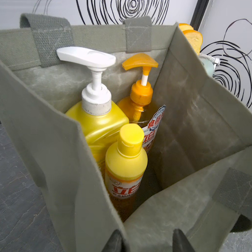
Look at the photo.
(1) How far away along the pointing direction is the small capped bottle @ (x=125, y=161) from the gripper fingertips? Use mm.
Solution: around 100 millimeters
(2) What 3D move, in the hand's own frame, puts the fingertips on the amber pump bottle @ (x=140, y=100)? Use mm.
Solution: left: 11 millimeters, then up: 24 millimeters, then forward: 200 millimeters
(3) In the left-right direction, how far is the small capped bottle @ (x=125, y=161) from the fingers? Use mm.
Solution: left: 25 millimeters
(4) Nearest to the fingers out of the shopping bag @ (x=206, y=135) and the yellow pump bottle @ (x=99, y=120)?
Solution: the yellow pump bottle
